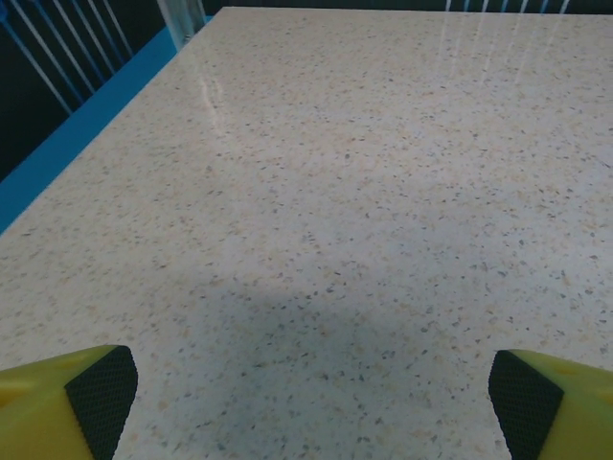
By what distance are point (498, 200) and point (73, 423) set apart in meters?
0.239

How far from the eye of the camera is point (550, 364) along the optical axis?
0.079 meters

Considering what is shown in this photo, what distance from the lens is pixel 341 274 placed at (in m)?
0.214

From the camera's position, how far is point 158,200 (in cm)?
26.9

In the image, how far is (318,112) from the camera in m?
0.312

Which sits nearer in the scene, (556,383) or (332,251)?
(556,383)

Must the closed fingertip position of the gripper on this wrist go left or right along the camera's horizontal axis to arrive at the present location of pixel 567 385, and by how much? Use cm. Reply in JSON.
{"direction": "right", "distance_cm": 4.8}

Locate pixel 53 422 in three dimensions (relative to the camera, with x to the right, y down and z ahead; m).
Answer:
(-0.046, 0.035, 0.066)

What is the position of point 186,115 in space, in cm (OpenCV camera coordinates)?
(-10.7, -10.2, 33.2)

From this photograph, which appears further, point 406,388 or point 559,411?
point 406,388

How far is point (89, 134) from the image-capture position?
38.0 centimetres

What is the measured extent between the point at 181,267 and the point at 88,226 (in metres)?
0.086

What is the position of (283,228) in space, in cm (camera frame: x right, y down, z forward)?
(-1.4, -0.1, 23.9)

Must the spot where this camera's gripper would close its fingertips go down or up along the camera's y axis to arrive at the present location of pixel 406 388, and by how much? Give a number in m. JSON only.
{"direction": "down", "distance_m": 0.040}

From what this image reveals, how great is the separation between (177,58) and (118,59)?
0.238ft

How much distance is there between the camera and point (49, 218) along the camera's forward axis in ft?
0.883

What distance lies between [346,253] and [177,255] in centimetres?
10.6

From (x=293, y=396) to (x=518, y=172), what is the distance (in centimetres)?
20.1

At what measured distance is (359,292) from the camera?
8.08 inches

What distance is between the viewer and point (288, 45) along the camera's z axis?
1.289ft

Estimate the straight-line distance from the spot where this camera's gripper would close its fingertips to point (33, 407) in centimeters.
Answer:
5.7

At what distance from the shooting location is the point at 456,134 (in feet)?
0.908

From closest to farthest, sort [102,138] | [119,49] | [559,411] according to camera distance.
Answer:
[559,411] < [102,138] < [119,49]

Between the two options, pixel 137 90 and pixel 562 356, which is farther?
pixel 137 90

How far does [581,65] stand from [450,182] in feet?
0.612

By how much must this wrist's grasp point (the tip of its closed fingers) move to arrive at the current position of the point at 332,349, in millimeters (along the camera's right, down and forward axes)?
(12, 26, 94)

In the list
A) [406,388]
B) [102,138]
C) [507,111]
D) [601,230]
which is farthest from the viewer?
[102,138]
